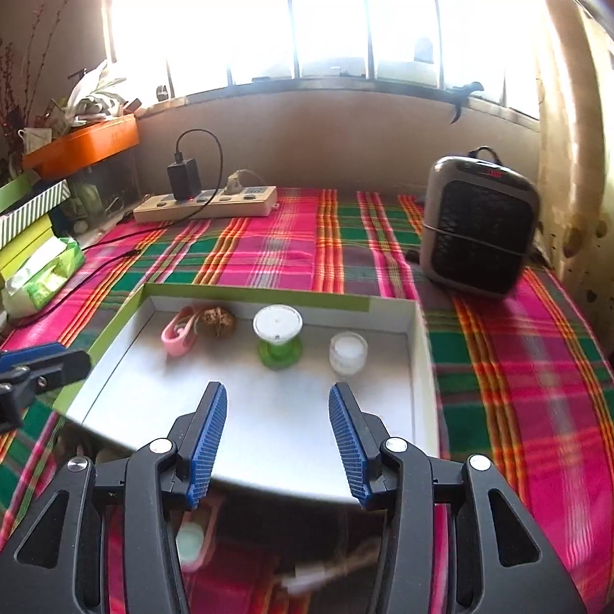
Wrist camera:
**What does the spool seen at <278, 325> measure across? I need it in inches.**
Best guess: 1.0 inches.

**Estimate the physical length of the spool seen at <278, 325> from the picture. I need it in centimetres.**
That's around 4.7 centimetres.

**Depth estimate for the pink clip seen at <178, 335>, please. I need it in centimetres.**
It's roughly 22.8 centimetres from the lens.

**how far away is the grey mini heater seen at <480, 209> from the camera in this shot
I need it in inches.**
It's roughly 7.7 inches from the lens.

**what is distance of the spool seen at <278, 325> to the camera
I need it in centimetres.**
Close to 19.9 centimetres.

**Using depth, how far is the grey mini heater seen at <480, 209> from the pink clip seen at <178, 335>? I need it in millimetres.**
It comes to 282 millimetres.

